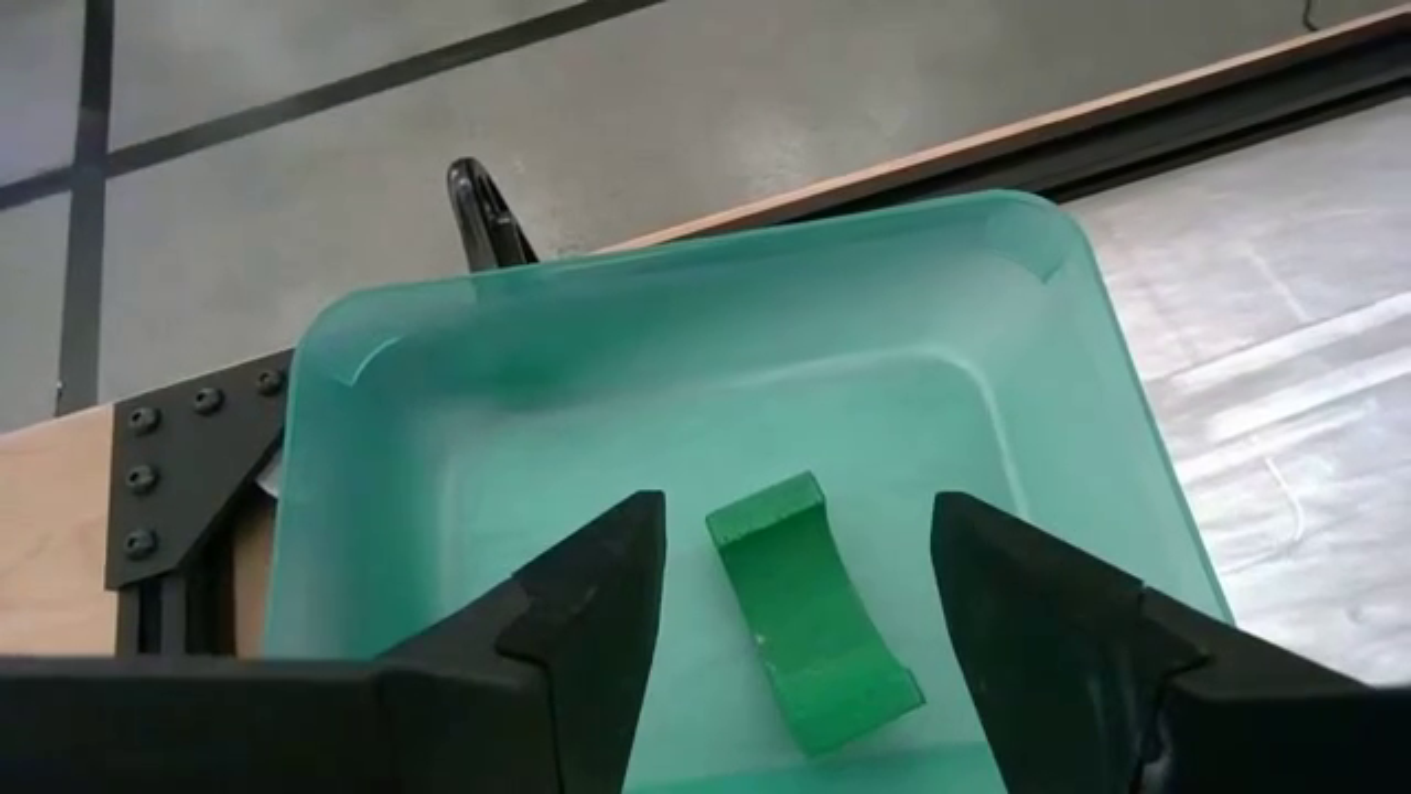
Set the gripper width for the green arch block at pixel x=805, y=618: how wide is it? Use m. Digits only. 0.029
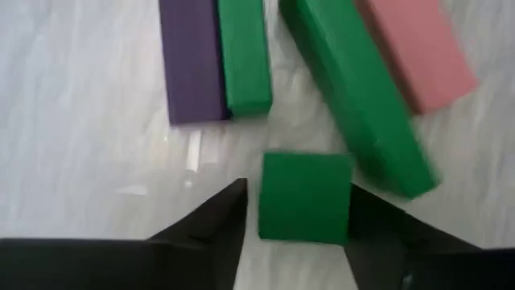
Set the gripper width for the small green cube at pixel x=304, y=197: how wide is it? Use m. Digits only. 0.026
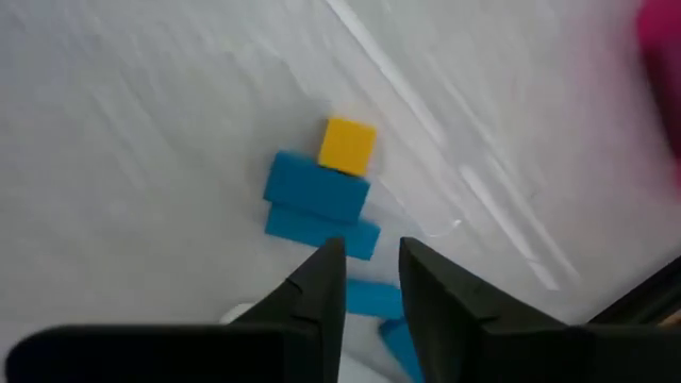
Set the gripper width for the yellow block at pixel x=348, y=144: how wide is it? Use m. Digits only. 0.030
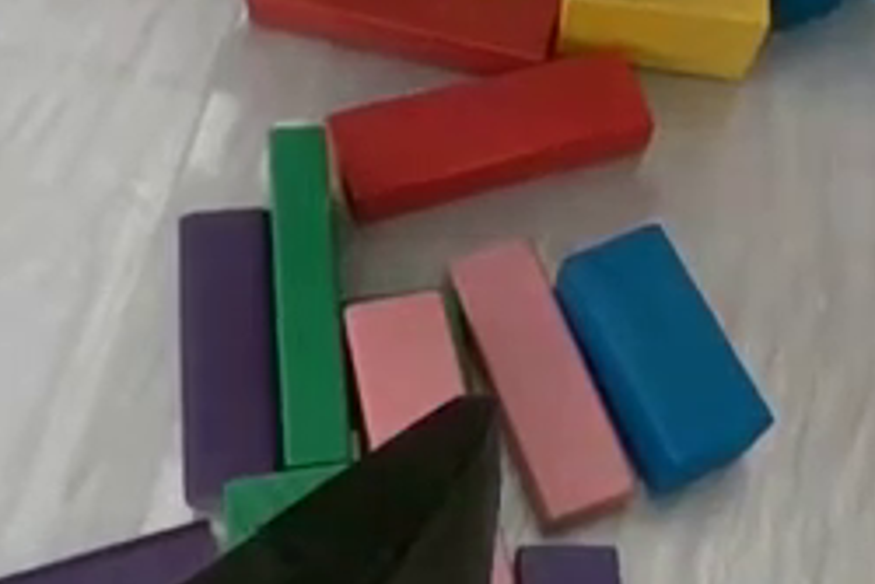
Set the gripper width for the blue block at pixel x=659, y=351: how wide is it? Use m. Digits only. 0.035
